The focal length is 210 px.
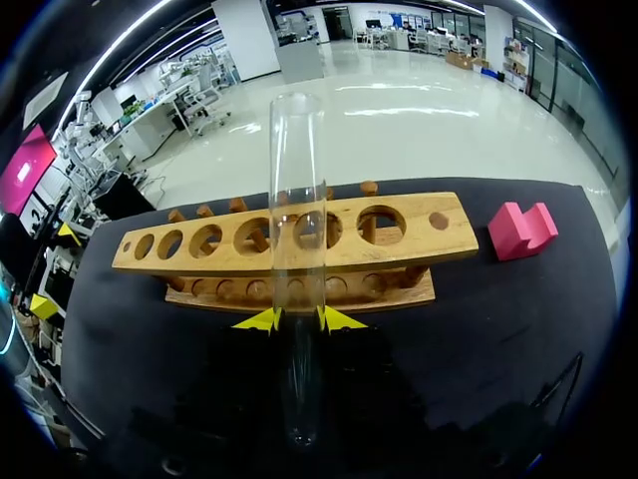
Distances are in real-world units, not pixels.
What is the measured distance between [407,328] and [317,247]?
0.105 meters

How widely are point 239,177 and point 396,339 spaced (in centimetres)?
166.0

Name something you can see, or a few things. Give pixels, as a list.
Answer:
- upright clear glass test tube (298, 201)

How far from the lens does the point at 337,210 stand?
0.095 m

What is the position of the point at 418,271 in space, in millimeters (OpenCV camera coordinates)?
(71, 25, 119)

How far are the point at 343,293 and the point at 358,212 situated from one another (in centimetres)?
7.4

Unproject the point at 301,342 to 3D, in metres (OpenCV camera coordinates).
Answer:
(-0.002, 0.048, 0.082)

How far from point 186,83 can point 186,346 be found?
12.576ft

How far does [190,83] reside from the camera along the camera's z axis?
2.267 m

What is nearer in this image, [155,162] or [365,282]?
[365,282]

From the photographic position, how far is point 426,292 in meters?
0.131

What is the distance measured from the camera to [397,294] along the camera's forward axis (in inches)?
5.36

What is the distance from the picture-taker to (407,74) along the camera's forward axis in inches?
99.48

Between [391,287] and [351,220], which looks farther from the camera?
[391,287]

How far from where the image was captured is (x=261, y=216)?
10.5cm

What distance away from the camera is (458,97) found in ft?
6.355

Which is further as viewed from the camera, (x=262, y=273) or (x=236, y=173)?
(x=236, y=173)

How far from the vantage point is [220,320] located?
15.8cm
